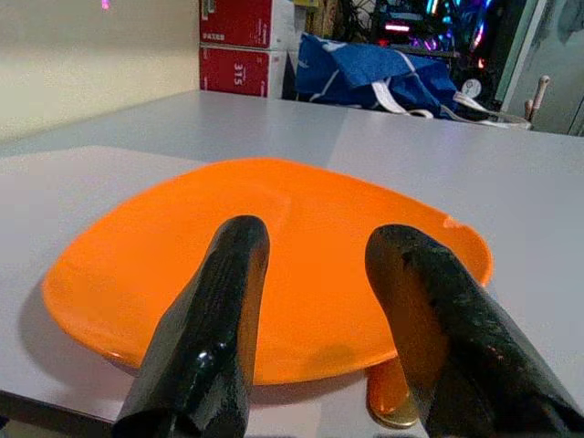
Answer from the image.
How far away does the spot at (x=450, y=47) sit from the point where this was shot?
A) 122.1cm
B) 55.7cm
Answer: A)
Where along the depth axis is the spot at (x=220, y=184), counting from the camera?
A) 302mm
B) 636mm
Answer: A)
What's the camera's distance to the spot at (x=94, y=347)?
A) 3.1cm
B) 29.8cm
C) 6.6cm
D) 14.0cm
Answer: D)
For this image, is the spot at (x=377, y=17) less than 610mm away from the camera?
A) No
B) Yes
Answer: A)
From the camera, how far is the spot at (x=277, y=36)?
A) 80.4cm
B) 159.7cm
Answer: A)
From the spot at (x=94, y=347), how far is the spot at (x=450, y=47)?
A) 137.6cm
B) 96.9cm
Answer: A)
